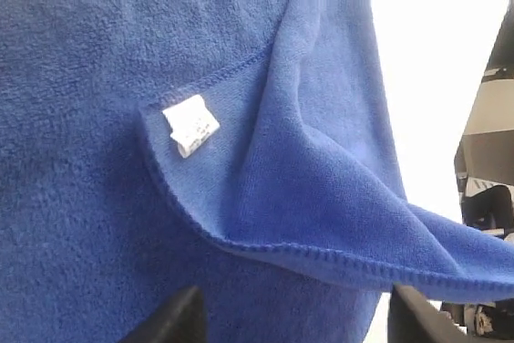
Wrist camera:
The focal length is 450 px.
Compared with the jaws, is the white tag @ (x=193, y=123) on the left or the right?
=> left
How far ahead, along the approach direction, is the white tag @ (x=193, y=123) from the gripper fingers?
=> roughly 8.6 centimetres
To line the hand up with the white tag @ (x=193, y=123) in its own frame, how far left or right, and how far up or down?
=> 4.2 centimetres to the left, 3.5 centimetres up
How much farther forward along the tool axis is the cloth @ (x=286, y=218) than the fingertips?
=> roughly 8.8 centimetres
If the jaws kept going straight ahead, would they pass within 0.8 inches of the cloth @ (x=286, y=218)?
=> yes
